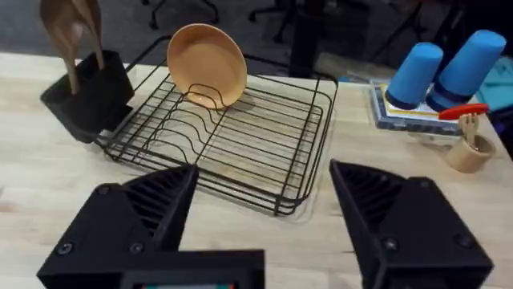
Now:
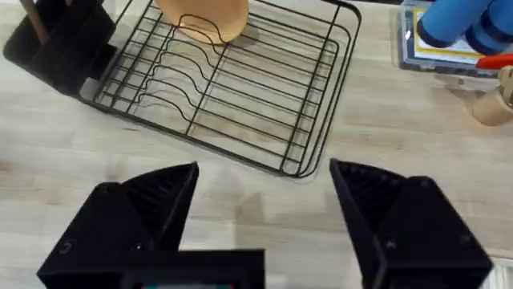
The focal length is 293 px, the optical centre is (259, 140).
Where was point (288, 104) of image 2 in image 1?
[282, 153]
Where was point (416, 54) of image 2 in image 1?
[388, 114]
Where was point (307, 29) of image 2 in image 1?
[295, 98]
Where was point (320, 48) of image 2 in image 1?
[307, 111]
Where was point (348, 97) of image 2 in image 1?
[335, 149]
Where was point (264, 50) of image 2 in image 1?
[260, 113]
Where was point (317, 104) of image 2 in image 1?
[307, 153]
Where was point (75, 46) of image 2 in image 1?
[100, 98]
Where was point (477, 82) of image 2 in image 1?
[445, 138]
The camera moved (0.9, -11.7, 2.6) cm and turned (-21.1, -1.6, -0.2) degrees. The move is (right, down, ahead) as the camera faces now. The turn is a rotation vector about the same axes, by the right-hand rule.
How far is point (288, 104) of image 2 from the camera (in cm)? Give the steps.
Same point in image 1: (282, 153)
Lens distortion: small
Without the rotation = (282, 153) rotated by (21.1, 1.6, 0.2) degrees = (292, 42)
Disparity in y = 42 - 104 = -62 px
Pixels from centre = 42 - 140 = -98 px
Depth = (focal length · move down - pixels from centre · move ahead) / disparity = (293 · (-11.7) - (-98) · 2.6) / (-62) = (-3428.1 - (-254.8)) / (-62) = -3173.3 / (-62) = 51.2 cm
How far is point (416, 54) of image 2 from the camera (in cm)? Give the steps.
Same point in image 1: (388, 114)
Lens distortion: small
Without the rotation = (388, 114) rotated by (21.1, 1.6, 0.2) degrees = (413, -5)
Disparity in y = -5 - 54 = -59 px
Pixels from centre = -5 - 140 = -145 px
Depth = (focal length · move down - pixels from centre · move ahead) / disparity = (293 · (-11.7) - (-145) · 2.6) / (-59) = (-3428.1 - (-377)) / (-59) = -3051.1 / (-59) = 51.7 cm
